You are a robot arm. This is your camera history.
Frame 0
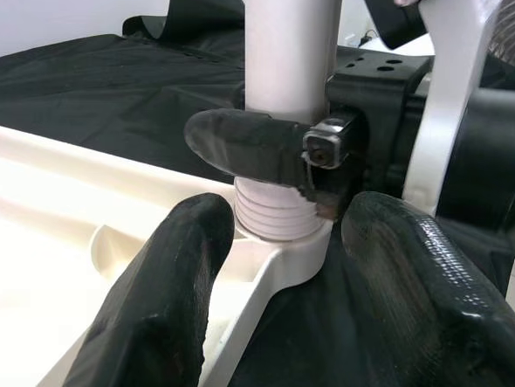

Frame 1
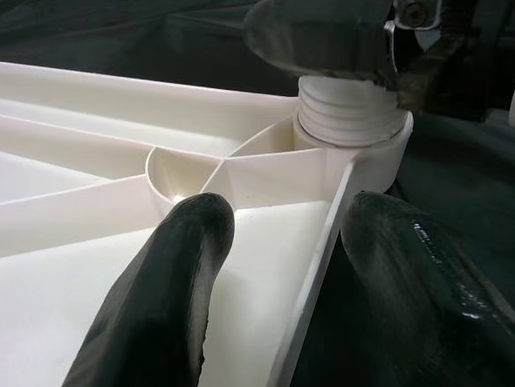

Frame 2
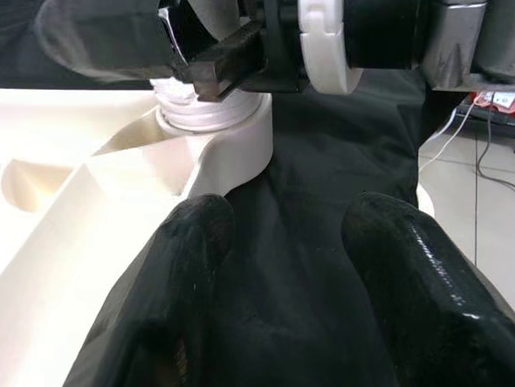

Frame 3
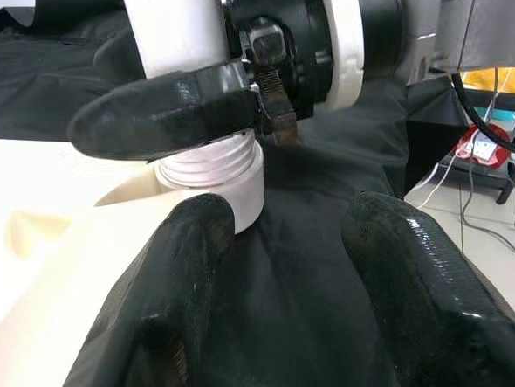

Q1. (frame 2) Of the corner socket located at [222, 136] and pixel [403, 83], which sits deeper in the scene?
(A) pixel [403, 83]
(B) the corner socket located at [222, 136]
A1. (A)

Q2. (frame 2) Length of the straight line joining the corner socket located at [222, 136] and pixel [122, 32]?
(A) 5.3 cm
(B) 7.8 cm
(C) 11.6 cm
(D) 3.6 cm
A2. (A)

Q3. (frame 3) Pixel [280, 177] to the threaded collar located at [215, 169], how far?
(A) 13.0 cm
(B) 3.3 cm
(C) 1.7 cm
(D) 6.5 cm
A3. (D)

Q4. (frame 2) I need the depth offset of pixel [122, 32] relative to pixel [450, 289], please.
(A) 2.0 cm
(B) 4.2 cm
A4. (B)

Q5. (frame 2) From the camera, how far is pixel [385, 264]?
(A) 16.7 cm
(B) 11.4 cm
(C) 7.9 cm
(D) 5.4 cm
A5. (C)

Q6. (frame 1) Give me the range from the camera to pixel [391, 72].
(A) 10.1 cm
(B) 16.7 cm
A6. (A)

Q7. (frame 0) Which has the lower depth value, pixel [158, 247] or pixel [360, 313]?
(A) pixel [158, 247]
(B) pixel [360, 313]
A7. (A)

